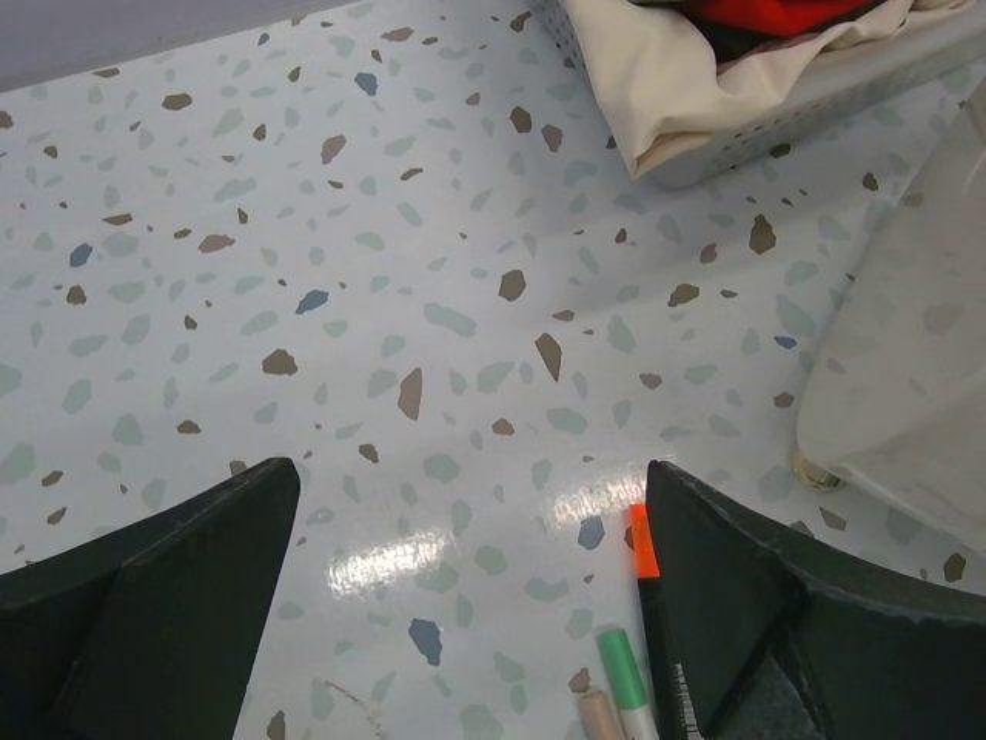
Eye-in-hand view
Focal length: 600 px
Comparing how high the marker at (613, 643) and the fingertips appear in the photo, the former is lower.
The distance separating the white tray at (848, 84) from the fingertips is 8.6 inches.
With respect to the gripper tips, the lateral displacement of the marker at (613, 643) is 2.2 inches to the right.
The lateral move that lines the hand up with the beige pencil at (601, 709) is 2.0 inches to the right.
